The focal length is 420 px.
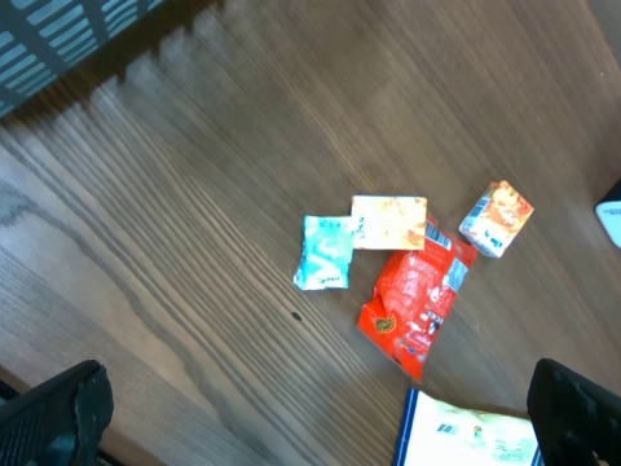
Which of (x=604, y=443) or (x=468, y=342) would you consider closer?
(x=604, y=443)

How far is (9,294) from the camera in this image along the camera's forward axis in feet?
1.16

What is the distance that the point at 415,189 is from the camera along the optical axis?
45.9 cm

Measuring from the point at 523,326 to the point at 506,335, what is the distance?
0.03 m

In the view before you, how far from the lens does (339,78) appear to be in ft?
1.37

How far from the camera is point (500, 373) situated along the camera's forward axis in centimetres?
52.7

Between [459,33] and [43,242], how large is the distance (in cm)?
46.1

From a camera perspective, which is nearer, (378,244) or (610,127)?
(378,244)

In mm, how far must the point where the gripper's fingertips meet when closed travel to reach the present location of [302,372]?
365

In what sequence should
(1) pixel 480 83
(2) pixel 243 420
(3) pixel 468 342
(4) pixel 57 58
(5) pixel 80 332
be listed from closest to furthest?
1. (4) pixel 57 58
2. (5) pixel 80 332
3. (2) pixel 243 420
4. (1) pixel 480 83
5. (3) pixel 468 342

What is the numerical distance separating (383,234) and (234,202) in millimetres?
147

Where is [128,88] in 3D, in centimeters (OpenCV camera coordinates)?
(-15.5, -12.4, 36.2)

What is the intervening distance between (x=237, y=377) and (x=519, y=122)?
0.43m

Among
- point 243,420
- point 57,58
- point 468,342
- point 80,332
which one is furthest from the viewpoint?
point 468,342

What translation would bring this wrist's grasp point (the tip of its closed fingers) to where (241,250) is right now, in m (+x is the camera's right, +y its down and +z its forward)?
(-0.068, -0.017, 0.313)

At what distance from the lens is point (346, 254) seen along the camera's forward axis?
402mm

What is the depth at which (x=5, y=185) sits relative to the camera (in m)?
0.34

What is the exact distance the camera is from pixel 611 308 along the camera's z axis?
578mm

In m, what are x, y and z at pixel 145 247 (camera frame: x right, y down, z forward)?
(-0.148, 0.013, 0.381)

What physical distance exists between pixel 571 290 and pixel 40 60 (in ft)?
2.03

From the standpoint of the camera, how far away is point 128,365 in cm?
38.9

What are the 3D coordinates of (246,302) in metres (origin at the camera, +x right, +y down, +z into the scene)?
(-0.063, 0.068, 0.415)

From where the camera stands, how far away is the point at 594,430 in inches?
2.82

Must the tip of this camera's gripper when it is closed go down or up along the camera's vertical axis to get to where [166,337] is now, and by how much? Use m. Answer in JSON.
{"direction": "down", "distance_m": 0.064}

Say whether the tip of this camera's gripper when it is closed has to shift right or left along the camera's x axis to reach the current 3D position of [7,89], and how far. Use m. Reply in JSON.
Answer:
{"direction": "left", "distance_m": 0.200}

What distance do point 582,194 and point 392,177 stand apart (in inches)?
11.09
